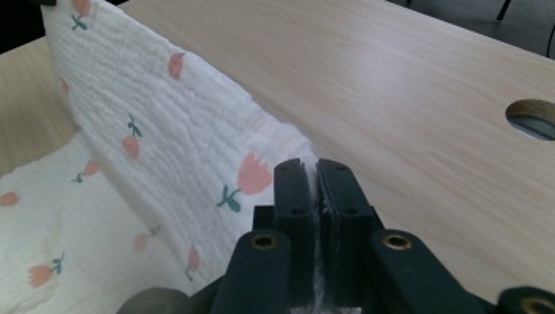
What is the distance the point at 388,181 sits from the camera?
252mm

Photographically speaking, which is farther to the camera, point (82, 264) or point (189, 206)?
point (82, 264)

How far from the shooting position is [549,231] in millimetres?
210

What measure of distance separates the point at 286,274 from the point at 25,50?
22.59 inches

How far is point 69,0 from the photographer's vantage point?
233 millimetres

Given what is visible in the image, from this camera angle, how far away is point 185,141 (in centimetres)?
18.5

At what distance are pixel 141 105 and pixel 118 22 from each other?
0.177 ft

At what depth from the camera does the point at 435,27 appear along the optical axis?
0.377m

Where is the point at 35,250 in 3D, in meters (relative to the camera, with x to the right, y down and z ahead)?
(-0.183, 0.071, 0.252)

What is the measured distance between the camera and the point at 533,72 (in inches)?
12.12

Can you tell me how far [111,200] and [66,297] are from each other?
7.8cm

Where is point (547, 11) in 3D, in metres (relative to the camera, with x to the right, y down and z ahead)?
(1.233, -0.662, 1.554)

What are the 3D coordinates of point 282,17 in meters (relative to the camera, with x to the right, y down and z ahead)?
(0.006, -0.178, 0.440)

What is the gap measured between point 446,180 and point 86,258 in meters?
0.267

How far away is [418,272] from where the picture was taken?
5.9cm

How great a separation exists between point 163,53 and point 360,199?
15.6cm

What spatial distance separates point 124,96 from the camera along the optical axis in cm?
23.0

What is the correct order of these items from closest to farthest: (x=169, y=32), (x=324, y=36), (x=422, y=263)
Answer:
(x=422, y=263)
(x=324, y=36)
(x=169, y=32)

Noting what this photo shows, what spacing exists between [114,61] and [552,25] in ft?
6.154

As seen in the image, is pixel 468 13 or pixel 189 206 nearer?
pixel 189 206

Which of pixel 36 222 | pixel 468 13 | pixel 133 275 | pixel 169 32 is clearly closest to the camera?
pixel 133 275

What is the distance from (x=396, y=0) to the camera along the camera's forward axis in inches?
71.46

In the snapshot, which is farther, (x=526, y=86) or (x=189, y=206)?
(x=526, y=86)
